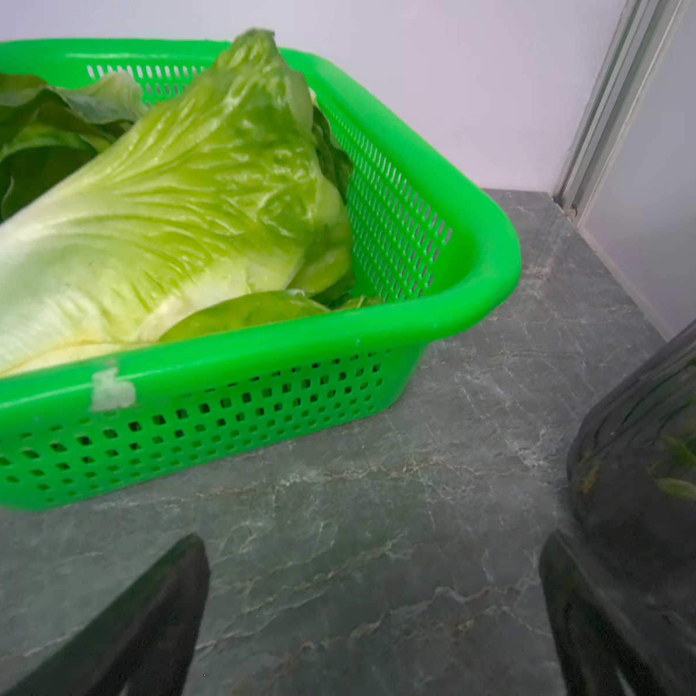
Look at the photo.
What translation, sideways and vertical only, points the jaws at the cabbage at pixel (200, 216)?
2.6 in to the left and 2.4 in up, then it's aligned.

For alignment with the green basket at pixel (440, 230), how should the TCP move sideways and vertically in the tool frame?
It needs 1.3 in to the right and 1.8 in up.

Need depth of the cabbage at pixel (200, 216) from the camera.
Close to 5.8 in.

Would the hand remain short of the green basket following a 7 in forward move along its axis? (Y/N)
N

